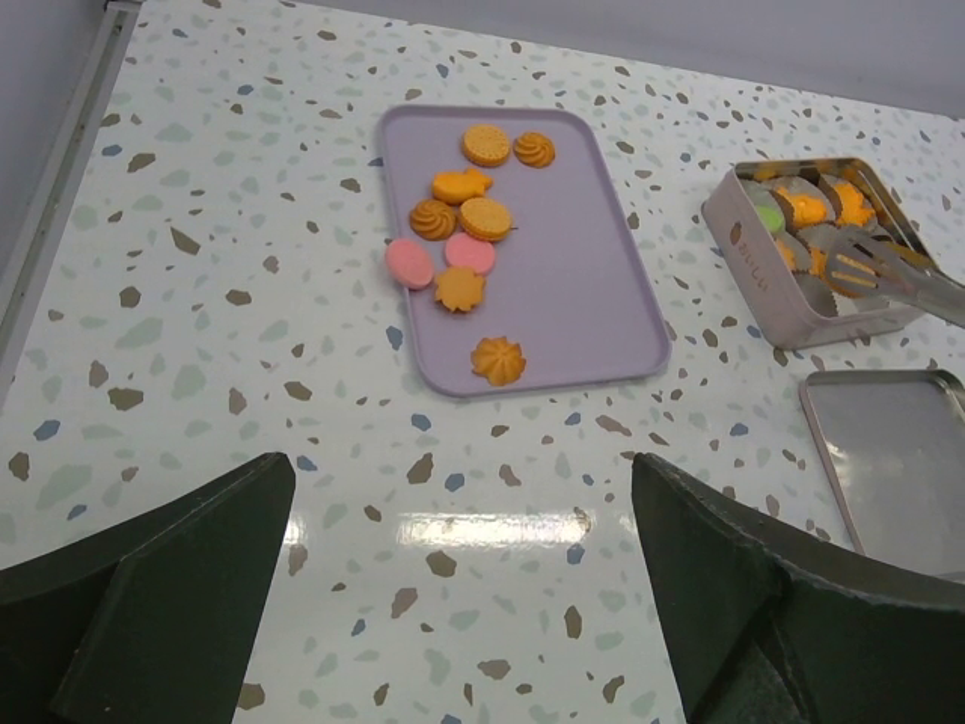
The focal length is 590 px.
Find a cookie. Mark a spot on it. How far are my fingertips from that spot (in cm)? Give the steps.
Where the fingertips would meet: pixel (459, 464), depth ≈ 14.8 cm
Cookie: pixel (484, 142), depth ≈ 56.4 cm
Forward = object depth - fingertip depth = 56.4 - 14.8 = 41.6 cm
Right of the fingertips ≈ 0.1 cm
Down from the fingertips ≈ -24.0 cm
Distance = √(forward² + right² + down²) = √(41.6² + 0.1² + (-24.0)²) = 48.0 cm
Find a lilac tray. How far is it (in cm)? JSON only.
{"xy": [567, 287], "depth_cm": 52.1}
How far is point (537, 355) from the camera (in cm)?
48.3
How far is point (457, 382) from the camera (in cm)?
45.7
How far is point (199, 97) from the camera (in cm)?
52.9
